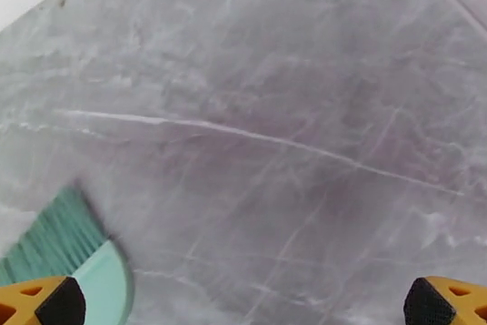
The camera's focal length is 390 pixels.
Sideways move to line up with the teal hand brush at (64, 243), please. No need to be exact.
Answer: Left by 14 cm
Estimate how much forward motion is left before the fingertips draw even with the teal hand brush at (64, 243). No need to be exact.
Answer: Roughly 13 cm
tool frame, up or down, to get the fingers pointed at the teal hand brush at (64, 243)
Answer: Down
